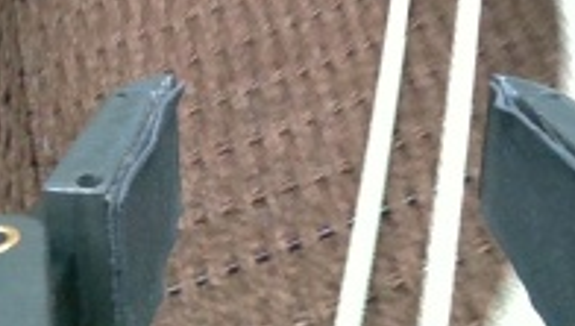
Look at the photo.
Need depth of pixel column 523, row 230 from the camera.
0.093 m
depth from camera for the basket floor at column 233, row 30
0.301 m
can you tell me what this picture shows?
a close-up from a gripper camera, with two dark gripper fingers on either side and two long white strips running across a brown woven surface.
For this image, determine the depth of pixel column 538, row 24.
0.285 m
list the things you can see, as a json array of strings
["left gripper finger", "right gripper finger", "two long white strips", "brown woven surface", "white area at the right edge"]
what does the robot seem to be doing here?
it seems to be lining up its open gripper over a pair of thin white strips, maybe to pick them up.
